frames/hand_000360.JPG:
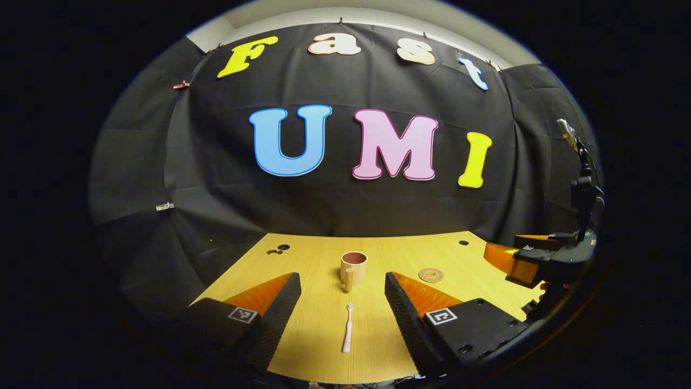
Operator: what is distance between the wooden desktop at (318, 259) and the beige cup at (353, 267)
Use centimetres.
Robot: 21.4 cm
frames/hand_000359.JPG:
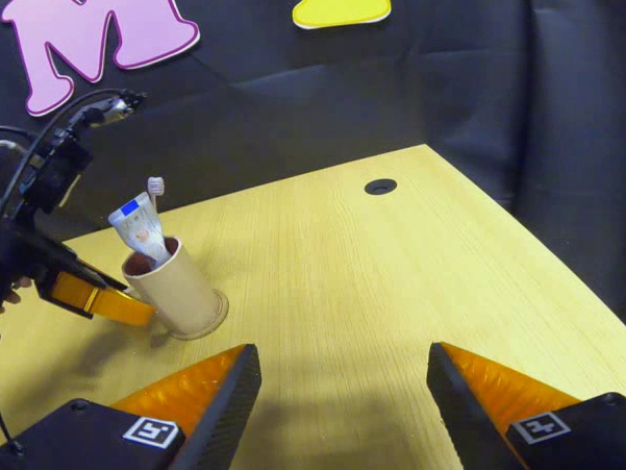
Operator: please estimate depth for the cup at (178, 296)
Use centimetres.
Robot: 32.8 cm
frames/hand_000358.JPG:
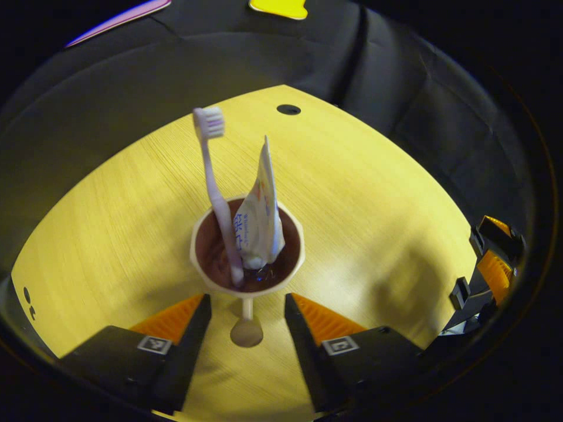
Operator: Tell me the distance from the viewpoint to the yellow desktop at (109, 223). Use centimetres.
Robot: 18.9 cm
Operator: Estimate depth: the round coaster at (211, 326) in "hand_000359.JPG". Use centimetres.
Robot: 35.7 cm
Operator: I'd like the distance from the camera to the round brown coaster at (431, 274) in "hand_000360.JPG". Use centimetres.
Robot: 47.0 cm
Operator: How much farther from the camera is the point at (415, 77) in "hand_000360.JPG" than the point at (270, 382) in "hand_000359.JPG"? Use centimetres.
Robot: 22.2 cm
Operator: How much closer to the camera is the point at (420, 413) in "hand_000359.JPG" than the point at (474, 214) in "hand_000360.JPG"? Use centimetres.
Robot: 50.9 cm
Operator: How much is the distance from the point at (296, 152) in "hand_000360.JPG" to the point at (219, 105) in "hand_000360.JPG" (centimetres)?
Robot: 48.8 cm
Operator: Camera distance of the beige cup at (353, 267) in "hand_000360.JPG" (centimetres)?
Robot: 41.8 cm
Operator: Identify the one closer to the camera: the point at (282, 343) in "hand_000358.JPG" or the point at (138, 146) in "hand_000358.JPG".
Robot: The point at (282, 343) in "hand_000358.JPG"
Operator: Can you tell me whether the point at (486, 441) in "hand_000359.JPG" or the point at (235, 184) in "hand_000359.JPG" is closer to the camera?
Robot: The point at (486, 441) in "hand_000359.JPG"
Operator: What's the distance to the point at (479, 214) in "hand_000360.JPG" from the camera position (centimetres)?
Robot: 72.7 cm
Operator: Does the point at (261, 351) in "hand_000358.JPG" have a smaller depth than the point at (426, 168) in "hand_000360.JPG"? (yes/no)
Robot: Yes
